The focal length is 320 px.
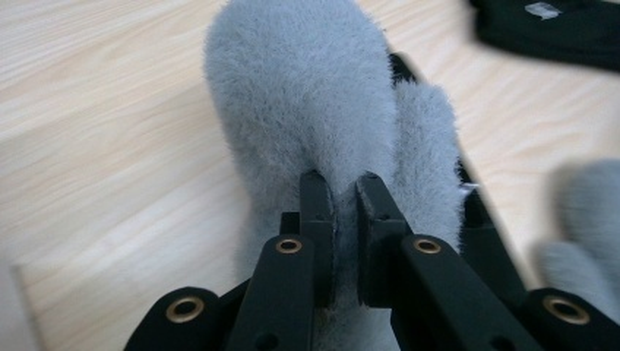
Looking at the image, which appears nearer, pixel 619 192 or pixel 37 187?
pixel 37 187

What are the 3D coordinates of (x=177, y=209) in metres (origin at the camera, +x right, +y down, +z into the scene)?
(-0.078, 0.020, 0.187)

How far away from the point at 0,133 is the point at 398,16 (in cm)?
30.4

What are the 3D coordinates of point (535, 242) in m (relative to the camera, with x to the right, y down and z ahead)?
(0.146, 0.043, 0.204)

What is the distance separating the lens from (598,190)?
0.693 feet

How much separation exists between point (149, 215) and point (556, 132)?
0.298 metres

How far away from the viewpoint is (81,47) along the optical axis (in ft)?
0.750

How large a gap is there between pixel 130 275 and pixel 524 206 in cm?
24.8

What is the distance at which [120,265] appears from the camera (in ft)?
0.562

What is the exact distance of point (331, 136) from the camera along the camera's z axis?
0.107 m

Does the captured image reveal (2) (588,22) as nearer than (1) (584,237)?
No

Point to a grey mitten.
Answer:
(307,94)

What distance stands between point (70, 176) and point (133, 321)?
9.5 centimetres

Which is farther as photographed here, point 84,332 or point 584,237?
point 584,237

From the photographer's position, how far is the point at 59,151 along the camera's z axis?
0.194 m

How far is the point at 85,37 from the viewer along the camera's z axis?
0.233 meters

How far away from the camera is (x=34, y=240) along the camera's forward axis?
6.77 inches

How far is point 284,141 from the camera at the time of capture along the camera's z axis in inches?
4.72
